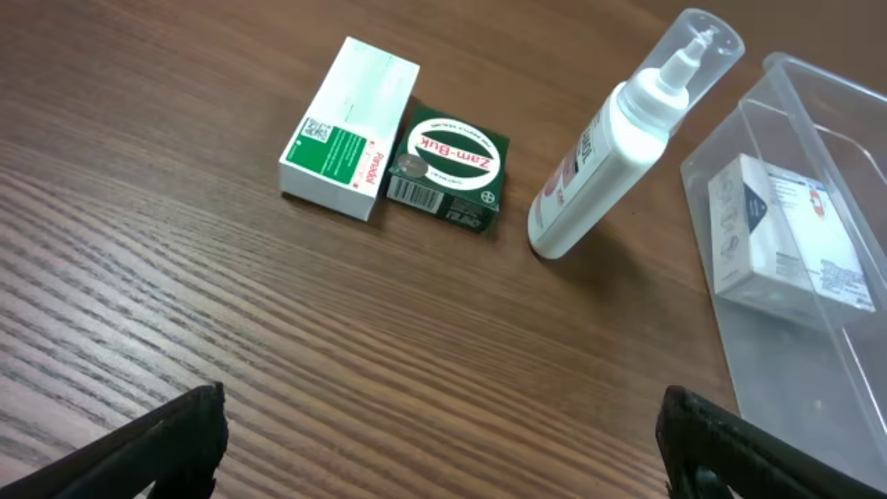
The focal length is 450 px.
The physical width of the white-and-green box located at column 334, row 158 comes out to 5 centimetres.
